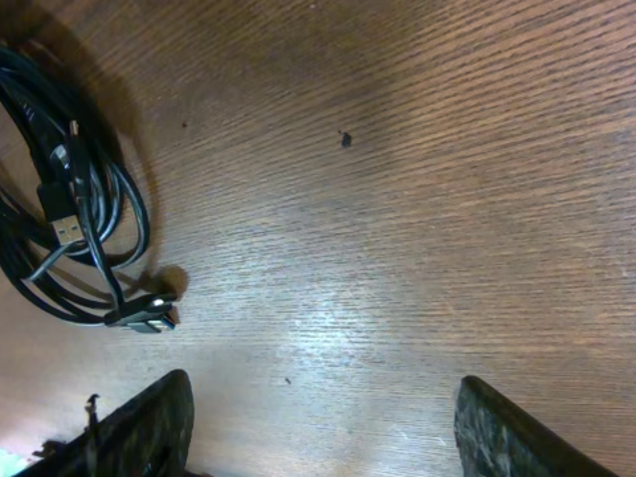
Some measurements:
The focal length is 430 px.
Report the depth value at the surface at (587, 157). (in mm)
It's 118 mm away.
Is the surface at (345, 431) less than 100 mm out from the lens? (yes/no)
no
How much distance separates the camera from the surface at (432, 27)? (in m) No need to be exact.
Depth: 0.12 m.
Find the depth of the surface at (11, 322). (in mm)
The camera is 421 mm from the surface at (11, 322).
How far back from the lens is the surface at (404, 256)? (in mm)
Looks like 163 mm.
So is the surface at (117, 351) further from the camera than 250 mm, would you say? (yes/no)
yes
